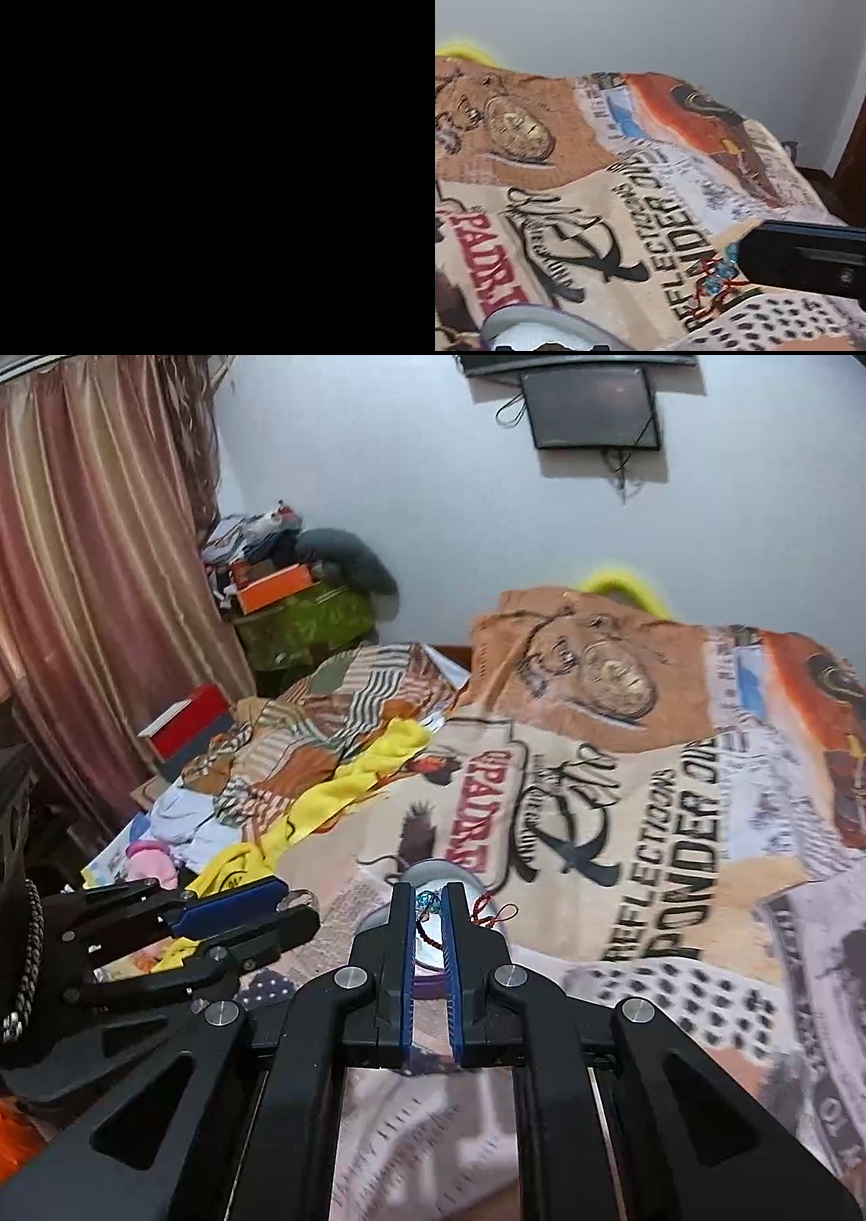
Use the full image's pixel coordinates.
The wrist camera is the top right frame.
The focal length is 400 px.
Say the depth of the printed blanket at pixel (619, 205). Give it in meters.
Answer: 0.402 meters
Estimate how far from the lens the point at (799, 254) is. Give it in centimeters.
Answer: 11.8 centimeters
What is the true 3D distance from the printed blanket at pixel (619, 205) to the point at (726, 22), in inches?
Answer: 58.1 inches
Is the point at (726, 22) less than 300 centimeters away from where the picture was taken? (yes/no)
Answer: yes
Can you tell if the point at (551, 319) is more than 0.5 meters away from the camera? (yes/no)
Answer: no
